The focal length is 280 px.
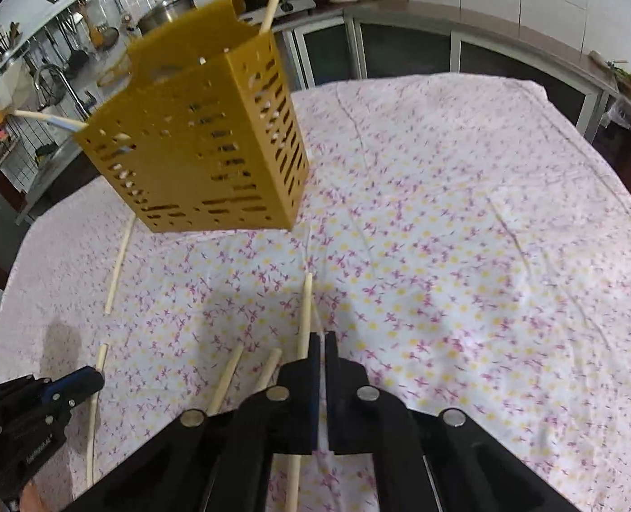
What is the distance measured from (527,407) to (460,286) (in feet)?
0.28

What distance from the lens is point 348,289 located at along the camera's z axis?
165 mm

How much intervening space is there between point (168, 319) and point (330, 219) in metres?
0.14

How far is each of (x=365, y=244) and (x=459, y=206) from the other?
0.251ft

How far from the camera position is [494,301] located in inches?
5.44

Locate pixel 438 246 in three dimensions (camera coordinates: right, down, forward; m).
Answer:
(0.079, -0.007, 0.167)

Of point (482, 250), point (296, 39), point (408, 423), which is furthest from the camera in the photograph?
point (296, 39)

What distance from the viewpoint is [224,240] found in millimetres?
209

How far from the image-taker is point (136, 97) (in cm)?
11.6

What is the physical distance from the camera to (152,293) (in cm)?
19.8

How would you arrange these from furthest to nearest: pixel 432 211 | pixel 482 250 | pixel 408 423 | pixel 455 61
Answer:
pixel 455 61 > pixel 432 211 > pixel 482 250 > pixel 408 423

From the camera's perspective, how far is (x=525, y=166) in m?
0.19

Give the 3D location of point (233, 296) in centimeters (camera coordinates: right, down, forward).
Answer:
(-5.6, 2.7, 18.1)

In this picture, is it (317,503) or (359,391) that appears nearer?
(359,391)

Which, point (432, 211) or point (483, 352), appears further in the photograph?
point (432, 211)

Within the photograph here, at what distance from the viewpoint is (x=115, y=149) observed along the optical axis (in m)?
0.15

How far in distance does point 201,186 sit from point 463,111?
276 mm

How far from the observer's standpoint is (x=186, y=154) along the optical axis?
0.15 metres

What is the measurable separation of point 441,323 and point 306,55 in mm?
1188

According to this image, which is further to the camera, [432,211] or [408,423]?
[432,211]

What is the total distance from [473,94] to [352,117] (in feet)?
0.56

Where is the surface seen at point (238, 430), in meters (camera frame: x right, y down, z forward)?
(-0.021, 0.046, 0.061)

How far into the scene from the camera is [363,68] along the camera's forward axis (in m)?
1.09
